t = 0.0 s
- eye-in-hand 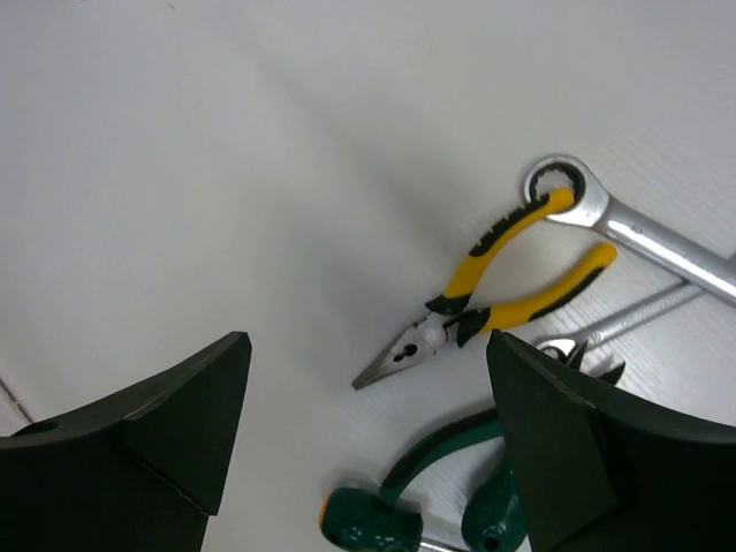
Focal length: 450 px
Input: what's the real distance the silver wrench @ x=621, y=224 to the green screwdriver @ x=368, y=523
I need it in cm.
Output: ~21.3 cm
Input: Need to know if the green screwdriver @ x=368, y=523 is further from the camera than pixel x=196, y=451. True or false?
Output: True
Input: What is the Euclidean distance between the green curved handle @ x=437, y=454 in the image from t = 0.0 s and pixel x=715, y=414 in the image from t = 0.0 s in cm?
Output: ~14.6 cm
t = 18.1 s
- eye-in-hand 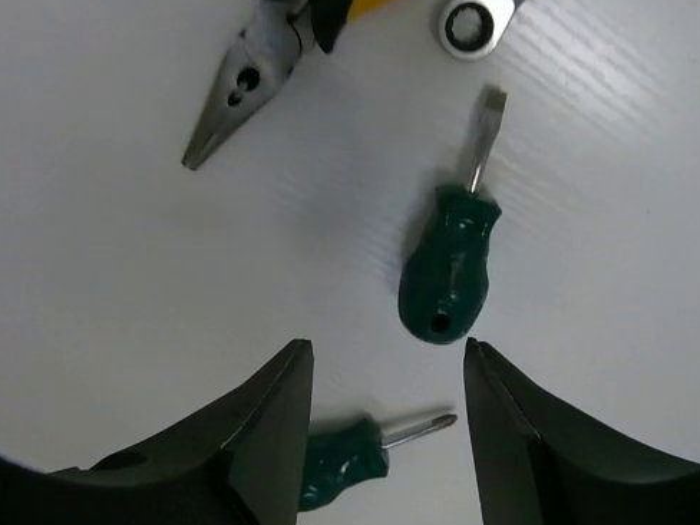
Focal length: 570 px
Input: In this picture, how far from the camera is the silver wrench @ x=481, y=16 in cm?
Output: ~18.3 cm
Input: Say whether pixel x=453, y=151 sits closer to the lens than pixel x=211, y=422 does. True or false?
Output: False
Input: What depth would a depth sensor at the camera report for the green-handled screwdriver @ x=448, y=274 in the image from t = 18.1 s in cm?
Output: ~20.1 cm
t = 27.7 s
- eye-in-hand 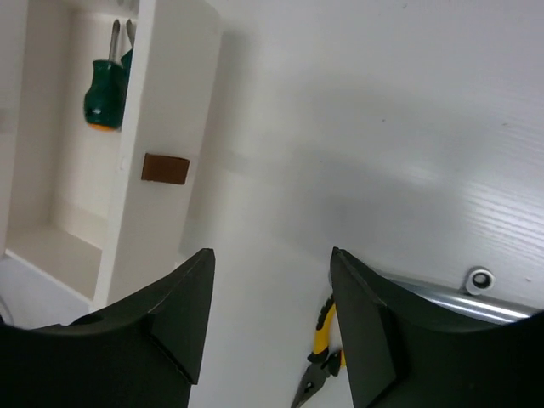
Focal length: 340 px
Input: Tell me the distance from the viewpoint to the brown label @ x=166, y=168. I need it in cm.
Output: ~25.7 cm
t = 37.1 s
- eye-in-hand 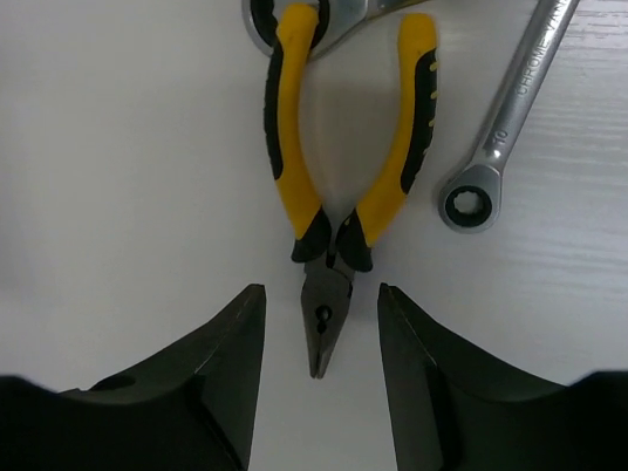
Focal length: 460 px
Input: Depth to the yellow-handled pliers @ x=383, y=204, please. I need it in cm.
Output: ~16.8 cm
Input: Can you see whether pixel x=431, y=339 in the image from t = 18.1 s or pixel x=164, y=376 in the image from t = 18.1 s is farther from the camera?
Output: Pixel x=164, y=376 in the image from t = 18.1 s
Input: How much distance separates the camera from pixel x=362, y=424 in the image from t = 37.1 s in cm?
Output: ~23.6 cm
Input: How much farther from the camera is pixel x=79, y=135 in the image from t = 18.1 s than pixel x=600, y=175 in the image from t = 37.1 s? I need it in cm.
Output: 7.3 cm
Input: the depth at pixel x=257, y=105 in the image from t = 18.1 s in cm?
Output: ~20.3 cm
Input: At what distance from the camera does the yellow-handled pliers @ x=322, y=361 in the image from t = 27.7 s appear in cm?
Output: ~32.3 cm
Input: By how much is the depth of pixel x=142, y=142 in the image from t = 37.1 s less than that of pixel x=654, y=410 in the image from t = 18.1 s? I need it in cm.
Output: 5.5 cm
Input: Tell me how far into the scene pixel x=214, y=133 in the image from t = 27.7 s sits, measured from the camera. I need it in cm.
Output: ~36.9 cm
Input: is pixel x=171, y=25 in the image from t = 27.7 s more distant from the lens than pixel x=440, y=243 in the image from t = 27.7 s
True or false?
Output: False
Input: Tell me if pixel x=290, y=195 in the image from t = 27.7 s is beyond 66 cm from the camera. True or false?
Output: False
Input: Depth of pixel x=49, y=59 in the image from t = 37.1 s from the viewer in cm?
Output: ~19.8 cm
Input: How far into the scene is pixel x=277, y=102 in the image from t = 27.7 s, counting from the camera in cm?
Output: ~33.3 cm
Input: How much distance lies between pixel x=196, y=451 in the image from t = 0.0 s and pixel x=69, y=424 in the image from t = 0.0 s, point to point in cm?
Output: ~3.3 cm
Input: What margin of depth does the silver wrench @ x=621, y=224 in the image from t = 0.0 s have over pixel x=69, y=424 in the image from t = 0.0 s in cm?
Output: ~15.0 cm
